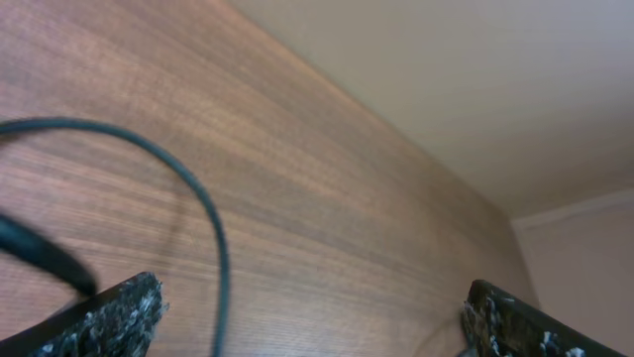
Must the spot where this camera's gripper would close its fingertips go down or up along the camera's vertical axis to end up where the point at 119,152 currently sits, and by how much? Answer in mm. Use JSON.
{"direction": "up", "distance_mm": 51}

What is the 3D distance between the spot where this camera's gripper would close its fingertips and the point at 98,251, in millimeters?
140

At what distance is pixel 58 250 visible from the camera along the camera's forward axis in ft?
0.53

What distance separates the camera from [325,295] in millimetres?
273

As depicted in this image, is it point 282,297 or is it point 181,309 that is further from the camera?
point 282,297

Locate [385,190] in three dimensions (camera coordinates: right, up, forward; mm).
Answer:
(88, -15, 416)

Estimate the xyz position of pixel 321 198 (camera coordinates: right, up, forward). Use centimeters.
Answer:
(0.4, -1.9, 32.0)

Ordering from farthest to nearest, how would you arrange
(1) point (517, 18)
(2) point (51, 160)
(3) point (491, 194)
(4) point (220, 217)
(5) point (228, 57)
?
(3) point (491, 194)
(1) point (517, 18)
(5) point (228, 57)
(4) point (220, 217)
(2) point (51, 160)

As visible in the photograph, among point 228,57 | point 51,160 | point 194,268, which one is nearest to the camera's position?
point 51,160

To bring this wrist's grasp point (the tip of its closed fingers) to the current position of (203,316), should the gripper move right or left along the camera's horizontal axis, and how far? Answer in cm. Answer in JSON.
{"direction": "left", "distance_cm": 6.9}

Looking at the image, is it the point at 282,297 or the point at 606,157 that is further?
the point at 606,157

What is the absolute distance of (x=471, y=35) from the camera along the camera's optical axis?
378 millimetres

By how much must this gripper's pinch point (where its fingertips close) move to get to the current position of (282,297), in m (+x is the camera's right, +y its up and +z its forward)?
(-0.025, -0.055, 0.147)

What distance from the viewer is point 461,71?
423 millimetres

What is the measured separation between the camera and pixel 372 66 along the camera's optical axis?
41.5cm

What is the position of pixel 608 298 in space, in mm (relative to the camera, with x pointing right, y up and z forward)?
(583, -239, 636)

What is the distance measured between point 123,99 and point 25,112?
0.177 feet

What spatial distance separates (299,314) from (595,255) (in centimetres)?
74.4

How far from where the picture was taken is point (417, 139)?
54.2 cm

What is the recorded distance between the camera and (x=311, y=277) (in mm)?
270

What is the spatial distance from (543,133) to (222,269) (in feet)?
1.83

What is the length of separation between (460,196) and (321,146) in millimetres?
369

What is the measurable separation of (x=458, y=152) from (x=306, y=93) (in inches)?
13.16

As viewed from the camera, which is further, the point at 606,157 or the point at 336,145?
the point at 606,157

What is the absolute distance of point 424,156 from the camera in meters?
0.56

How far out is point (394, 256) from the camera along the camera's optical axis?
37.1 centimetres

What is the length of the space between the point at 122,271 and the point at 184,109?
127 millimetres
